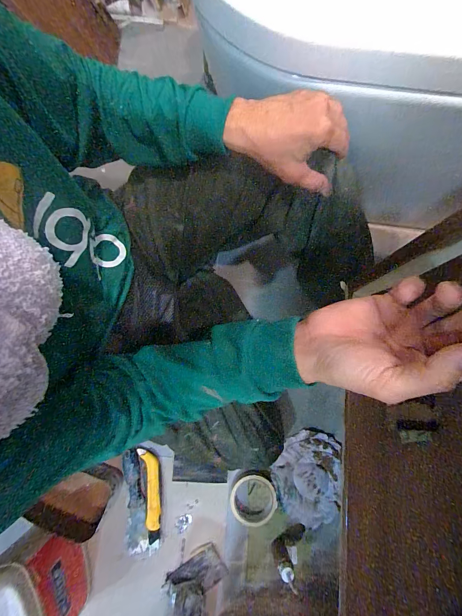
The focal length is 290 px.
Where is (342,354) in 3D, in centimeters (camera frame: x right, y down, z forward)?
(8.4, 3.5, 21.5)

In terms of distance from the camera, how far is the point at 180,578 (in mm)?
587

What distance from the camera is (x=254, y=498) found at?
614 millimetres

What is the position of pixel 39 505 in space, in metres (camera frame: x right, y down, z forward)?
(-0.378, 0.390, 0.564)

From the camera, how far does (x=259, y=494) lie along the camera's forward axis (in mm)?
615

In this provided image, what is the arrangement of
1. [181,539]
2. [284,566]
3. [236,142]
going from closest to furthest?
[236,142] < [284,566] < [181,539]

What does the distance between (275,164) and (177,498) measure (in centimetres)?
66.7

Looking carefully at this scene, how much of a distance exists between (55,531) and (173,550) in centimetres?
23.4

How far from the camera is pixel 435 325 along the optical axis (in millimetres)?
212

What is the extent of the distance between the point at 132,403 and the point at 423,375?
0.973 ft

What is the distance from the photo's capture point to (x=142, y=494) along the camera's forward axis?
1.974 feet

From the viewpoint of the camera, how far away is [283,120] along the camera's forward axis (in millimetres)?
300

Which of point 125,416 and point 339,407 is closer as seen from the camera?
point 125,416

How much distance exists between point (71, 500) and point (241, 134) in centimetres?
71.6

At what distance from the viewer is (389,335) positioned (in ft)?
0.765

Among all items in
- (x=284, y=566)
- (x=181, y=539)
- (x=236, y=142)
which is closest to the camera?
(x=236, y=142)

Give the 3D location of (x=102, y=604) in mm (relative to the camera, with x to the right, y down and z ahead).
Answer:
(-267, 616, 594)

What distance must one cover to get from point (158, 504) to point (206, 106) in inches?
28.27

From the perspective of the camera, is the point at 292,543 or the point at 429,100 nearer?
the point at 429,100

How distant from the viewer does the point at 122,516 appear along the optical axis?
595 mm

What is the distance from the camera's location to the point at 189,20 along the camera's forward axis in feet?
2.880

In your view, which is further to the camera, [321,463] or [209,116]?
[321,463]

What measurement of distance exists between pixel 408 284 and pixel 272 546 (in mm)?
655
